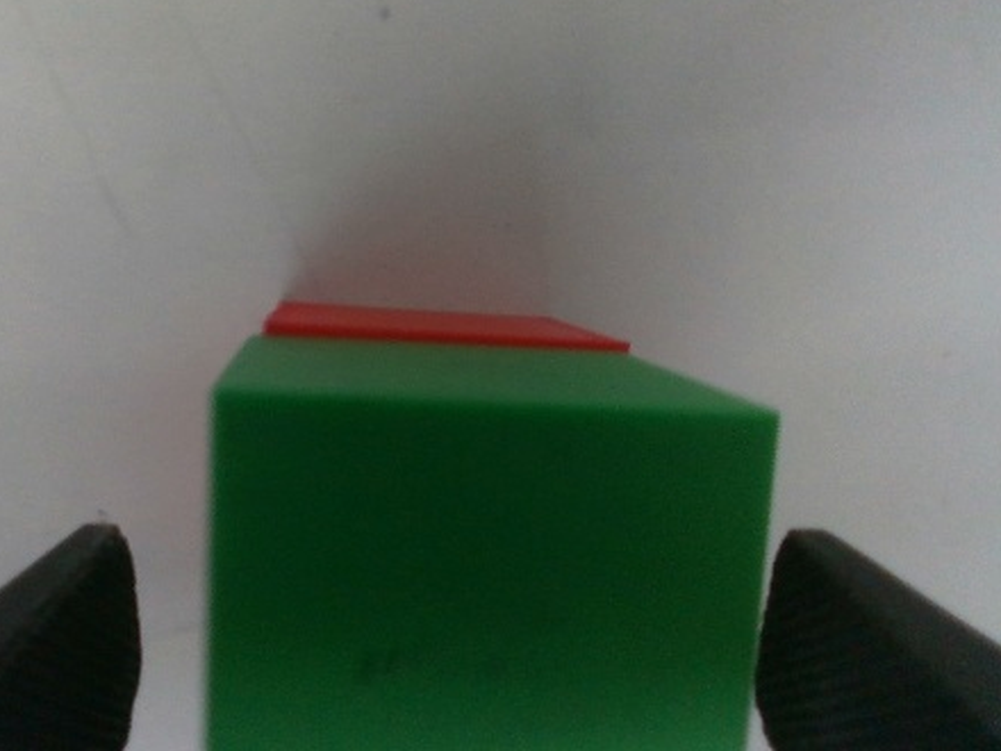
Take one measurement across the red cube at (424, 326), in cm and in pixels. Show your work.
Real size ~ 6.1 cm
Edge pixels: (267, 317), (613, 337)
Size in pixels = sqrt((613 - 267)**2 + (337 - 317)**2) = 347 px
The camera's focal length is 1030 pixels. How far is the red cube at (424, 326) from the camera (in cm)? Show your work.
Distance from the camera = focal length * real size / size in pixels = 1030 * 6.1 / 347 = 18.1 cm
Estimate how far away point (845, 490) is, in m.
0.198
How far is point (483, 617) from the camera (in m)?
0.102
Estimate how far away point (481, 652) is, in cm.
10.2
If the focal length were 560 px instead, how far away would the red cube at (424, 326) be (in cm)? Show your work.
Distance from the camera = focal length * real size / size in pixels = 560 * 6.1 / 347 = 9.8 cm
